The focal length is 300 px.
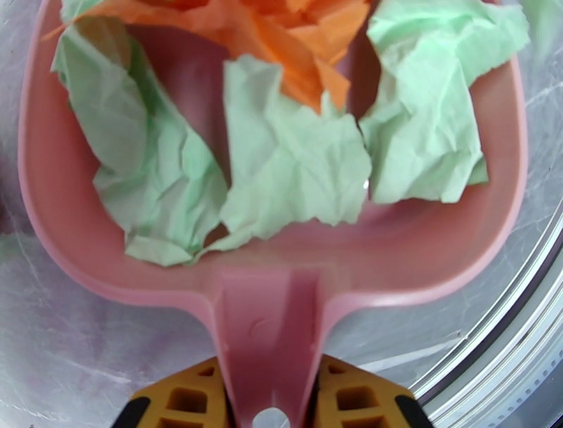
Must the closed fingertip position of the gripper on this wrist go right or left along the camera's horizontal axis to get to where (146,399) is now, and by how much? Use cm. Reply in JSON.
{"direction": "left", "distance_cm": 3.7}

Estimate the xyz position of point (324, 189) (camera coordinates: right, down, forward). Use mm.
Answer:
(13, -8, 77)

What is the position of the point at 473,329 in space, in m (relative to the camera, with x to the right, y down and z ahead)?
(0.095, 0.052, 0.109)

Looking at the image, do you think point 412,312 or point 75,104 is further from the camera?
point 412,312

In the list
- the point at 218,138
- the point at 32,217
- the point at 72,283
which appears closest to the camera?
the point at 32,217

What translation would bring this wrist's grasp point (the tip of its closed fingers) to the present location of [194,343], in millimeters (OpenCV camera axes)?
(-34, 1, 17)

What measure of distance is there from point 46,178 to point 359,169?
0.281 feet

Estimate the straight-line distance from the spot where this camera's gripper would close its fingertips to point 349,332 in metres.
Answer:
0.030

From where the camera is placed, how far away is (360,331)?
10.5 cm

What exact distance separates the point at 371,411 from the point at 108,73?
0.109 meters

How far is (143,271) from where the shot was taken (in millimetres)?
70

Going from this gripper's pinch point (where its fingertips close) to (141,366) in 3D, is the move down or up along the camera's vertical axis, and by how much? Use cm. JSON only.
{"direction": "down", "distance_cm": 1.9}

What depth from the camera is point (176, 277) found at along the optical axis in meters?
0.067

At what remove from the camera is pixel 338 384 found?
71 mm

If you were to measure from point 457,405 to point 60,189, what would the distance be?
23.1 centimetres

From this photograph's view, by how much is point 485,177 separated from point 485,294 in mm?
66

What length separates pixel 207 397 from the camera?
0.066 metres

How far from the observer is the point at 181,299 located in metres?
0.061

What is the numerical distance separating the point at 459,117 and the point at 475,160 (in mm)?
12

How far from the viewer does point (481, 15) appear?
0.048 m

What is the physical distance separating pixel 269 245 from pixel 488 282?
9.7cm

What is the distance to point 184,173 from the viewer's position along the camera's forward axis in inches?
2.97

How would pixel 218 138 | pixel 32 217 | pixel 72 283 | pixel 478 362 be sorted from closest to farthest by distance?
pixel 32 217 → pixel 218 138 → pixel 72 283 → pixel 478 362

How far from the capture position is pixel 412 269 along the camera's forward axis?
0.067m

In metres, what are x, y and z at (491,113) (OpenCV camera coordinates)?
(0.063, -0.031, 0.063)

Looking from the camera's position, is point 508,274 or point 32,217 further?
point 508,274

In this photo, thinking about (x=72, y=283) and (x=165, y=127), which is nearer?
(x=165, y=127)
